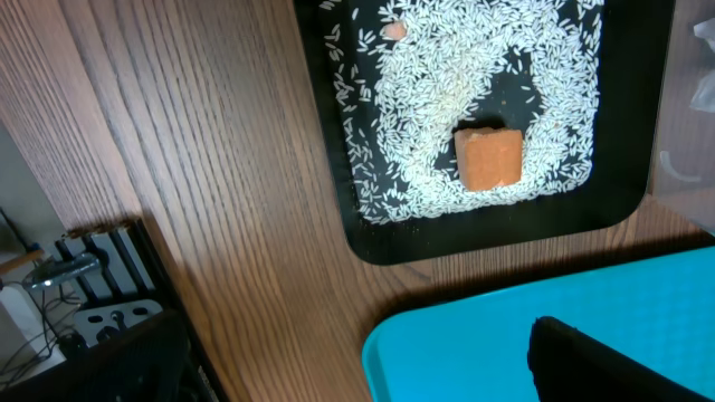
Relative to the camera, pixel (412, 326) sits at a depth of 31.0 centimeters.
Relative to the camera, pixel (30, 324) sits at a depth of 116.1 centimeters.
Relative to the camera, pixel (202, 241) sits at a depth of 27.0 centimeters.
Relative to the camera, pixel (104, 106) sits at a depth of 22.9 centimeters.
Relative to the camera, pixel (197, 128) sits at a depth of 23.6 centimeters.
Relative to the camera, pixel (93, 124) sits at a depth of 23.4 centimeters.
